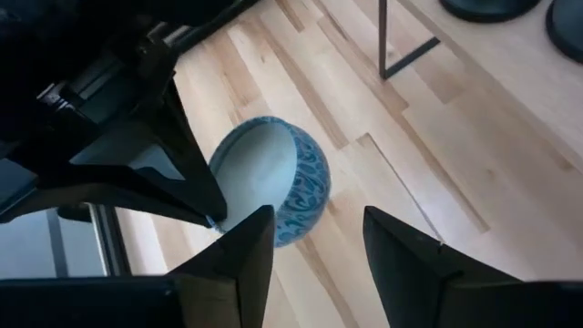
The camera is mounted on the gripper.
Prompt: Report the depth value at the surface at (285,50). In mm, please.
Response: About 421 mm

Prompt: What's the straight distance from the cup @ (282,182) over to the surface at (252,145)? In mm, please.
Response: About 28 mm

